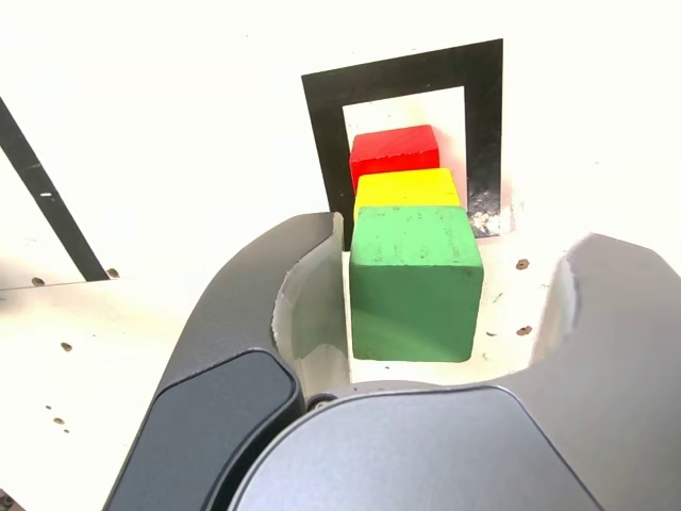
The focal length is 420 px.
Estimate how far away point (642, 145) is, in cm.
21.1
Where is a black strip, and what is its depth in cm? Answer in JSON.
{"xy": [19, 153], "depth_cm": 25.0}
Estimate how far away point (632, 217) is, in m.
0.233
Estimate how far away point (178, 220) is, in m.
0.265
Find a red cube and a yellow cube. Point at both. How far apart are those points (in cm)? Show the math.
Red cube: at (405, 148), depth ~ 19.2 cm
Yellow cube: at (429, 186), depth ~ 16.5 cm
Gap across the image ~ 2.3 cm
Depth gap = 19.2 - 16.5 = 2.7 cm
Total distance = sqrt(gap across the image**2 + depth gap**2) = sqrt(2.3**2 + 2.7**2) = 3.5 cm
